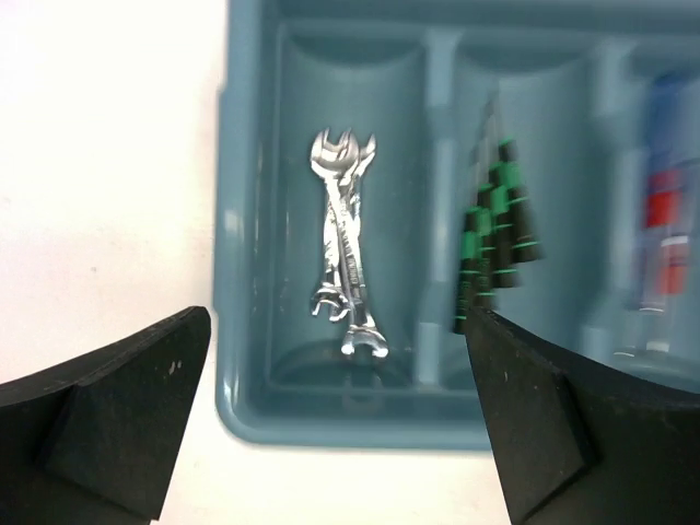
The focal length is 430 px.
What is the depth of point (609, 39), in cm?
28.9
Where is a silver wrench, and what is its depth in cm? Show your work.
Location: (331, 164)
Opposite edges: (333, 145), (362, 345)
Span in the image = √((362 - 333)² + (345 - 145)²) = 202 px
Physical span ≈ 15.9 cm
Depth = focal length · physical span / span in the image = 430 · 15.9 / 202 = 33.8 cm
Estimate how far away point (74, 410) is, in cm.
7.8
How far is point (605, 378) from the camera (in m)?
0.082
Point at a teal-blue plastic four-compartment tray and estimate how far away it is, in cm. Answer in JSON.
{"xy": [405, 71], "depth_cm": 32.2}
